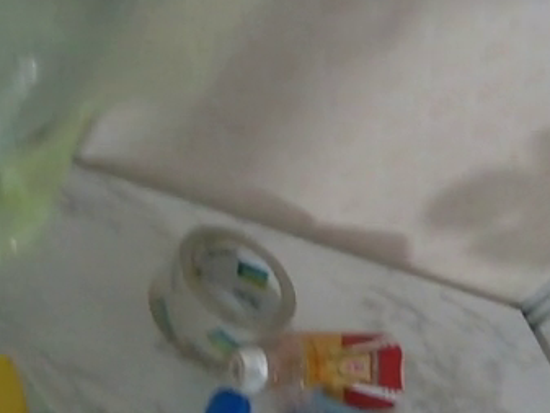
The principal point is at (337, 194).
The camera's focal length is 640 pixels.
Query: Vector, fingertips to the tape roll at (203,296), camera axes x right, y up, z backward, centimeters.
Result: (-9.5, -4.1, -35.1)
